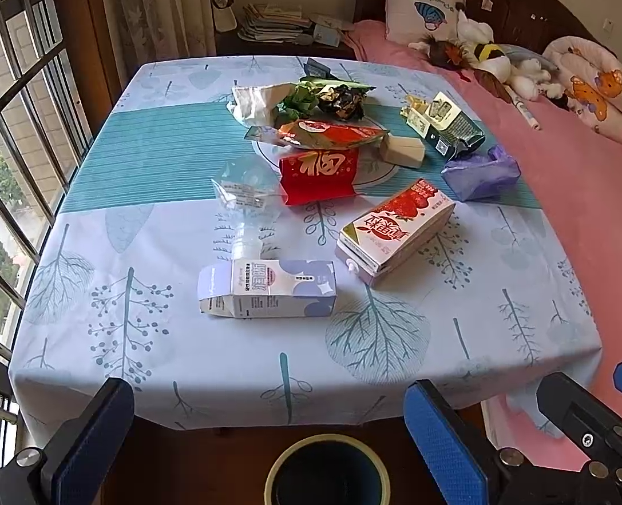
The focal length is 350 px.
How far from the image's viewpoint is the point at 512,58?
1.250 metres

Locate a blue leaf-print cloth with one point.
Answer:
(454,355)

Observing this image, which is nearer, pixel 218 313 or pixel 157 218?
pixel 218 313

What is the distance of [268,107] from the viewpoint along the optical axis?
431 millimetres

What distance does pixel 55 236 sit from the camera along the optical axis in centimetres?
32.8

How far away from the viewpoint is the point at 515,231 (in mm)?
419

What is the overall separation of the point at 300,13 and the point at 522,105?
0.924m

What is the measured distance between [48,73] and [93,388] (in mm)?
804

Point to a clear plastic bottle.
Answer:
(245,206)

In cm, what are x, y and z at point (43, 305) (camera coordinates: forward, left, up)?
(27.6, 26.5, -4.7)

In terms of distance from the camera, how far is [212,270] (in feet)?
0.946

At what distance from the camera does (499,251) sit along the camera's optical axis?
1.283ft

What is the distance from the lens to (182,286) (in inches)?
12.19

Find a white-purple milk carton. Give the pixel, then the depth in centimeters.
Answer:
[268,289], 27.9 centimeters

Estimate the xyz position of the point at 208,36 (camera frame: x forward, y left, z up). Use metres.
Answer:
(1.054, 0.336, 0.782)

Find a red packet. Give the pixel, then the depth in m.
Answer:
(320,175), 0.388 m

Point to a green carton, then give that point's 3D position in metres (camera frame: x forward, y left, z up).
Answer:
[443, 123], at (0.480, -0.201, 0.194)

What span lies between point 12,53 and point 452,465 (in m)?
0.884

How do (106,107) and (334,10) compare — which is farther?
(334,10)

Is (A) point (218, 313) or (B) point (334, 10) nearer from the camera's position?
(A) point (218, 313)

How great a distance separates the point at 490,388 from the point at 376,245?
196mm

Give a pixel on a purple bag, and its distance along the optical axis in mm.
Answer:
(480,172), 396 mm

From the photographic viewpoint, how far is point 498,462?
0.220ft
